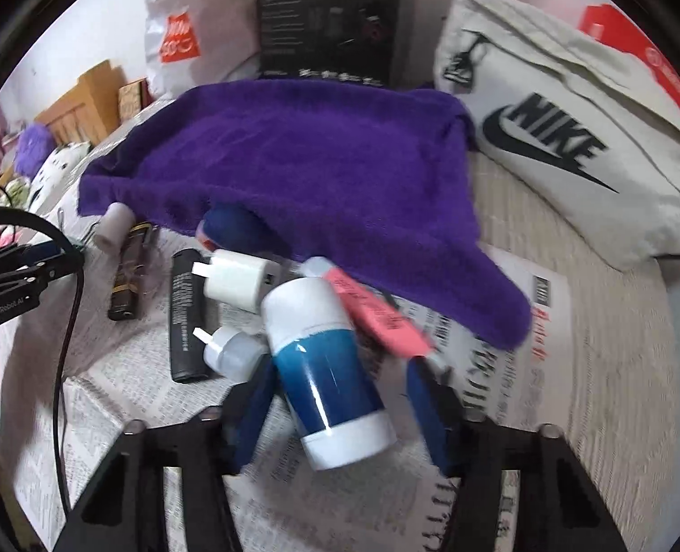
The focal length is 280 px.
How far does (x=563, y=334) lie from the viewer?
128 millimetres

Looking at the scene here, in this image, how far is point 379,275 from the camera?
143mm

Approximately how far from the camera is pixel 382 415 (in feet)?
0.29

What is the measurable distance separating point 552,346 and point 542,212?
141 millimetres

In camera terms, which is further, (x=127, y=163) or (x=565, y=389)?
(x=127, y=163)

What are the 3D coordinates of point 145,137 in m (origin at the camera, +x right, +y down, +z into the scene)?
(-0.217, -0.158, 0.222)

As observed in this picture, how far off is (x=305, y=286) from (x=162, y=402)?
9.8 cm

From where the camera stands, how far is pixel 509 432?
0.06m

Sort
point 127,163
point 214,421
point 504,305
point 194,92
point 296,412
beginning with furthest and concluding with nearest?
point 194,92 → point 127,163 → point 504,305 → point 296,412 → point 214,421

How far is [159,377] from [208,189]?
10.8 centimetres

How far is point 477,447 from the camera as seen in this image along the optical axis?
2.27 inches

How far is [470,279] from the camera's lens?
0.400 ft

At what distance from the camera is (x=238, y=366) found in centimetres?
10.7

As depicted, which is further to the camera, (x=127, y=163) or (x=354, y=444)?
(x=127, y=163)

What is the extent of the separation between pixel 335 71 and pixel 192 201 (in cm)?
31.3

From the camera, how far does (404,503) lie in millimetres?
88

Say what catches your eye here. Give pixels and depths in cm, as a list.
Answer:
- dark gold-printed tube (127,277): 13.9 cm
- blue-and-white bottle (328,371): 9.3 cm
- pink tube (373,313): 12.9 cm
- white charger plug (239,279): 12.1 cm
- small white pump bottle (230,351): 10.8 cm
- white jar (111,225): 14.8 cm

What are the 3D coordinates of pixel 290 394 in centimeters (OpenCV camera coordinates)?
(-1.9, 4.4, 9.5)
